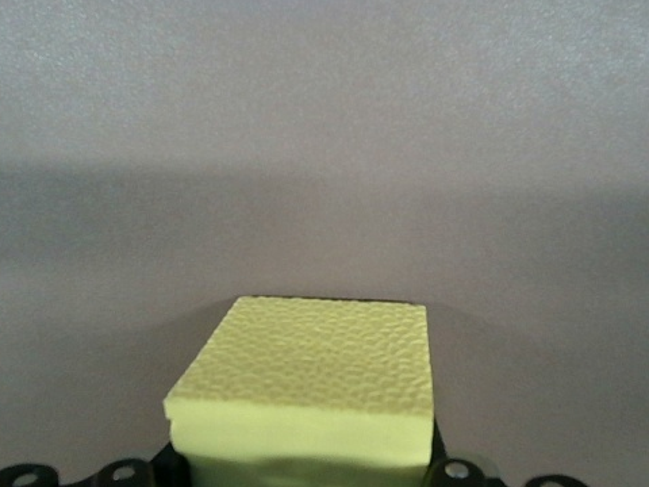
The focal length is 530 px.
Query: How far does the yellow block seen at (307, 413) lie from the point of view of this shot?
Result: Around 11.4cm.
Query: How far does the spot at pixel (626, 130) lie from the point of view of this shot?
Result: Around 15.3cm.
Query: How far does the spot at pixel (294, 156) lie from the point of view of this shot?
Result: Around 16.0cm.
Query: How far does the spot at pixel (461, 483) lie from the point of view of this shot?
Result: Around 11.0cm.
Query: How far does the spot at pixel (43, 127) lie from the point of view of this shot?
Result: Around 16.2cm.
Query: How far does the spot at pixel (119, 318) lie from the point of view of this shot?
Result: Around 17.5cm.
